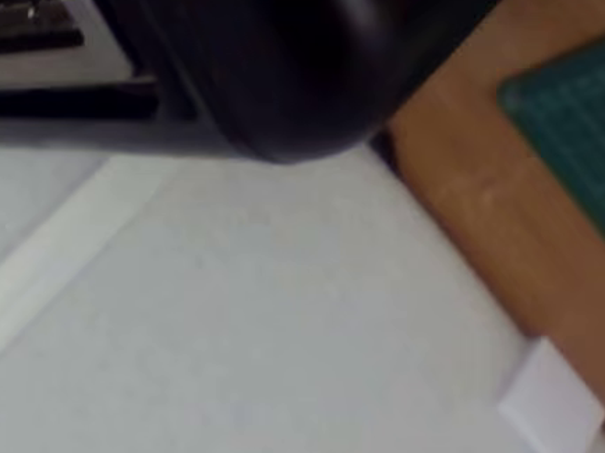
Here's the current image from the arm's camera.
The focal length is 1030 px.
how wide would u say the white block at pixel <555, 414> is
Measure in centimeters. Reply in plain English. Approximately 8.0 cm.
Report the depth value at the white block at pixel <555, 414>. Measure in centimeters. Reply in plain English. It's 75.2 cm away.
